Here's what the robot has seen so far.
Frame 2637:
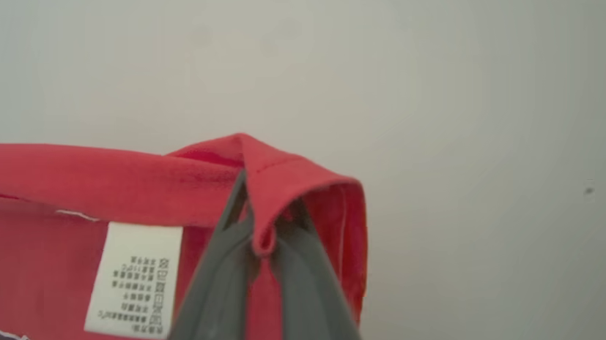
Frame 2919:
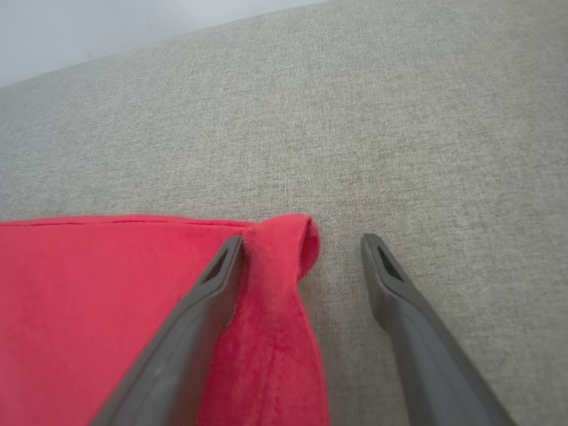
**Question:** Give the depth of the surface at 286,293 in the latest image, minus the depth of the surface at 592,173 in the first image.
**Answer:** -0.220 m

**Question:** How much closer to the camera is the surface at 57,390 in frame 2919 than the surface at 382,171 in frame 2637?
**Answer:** 0.246 m

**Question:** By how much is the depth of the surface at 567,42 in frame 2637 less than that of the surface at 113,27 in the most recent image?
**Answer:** 0.112 m

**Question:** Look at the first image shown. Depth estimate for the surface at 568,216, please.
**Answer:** 0.329 m

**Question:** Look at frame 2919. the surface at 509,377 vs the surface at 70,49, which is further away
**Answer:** the surface at 70,49

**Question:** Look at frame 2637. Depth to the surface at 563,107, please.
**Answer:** 0.304 m

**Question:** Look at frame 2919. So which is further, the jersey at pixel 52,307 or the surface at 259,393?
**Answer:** the jersey at pixel 52,307

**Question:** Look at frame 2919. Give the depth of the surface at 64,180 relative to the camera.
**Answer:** 0.166 m

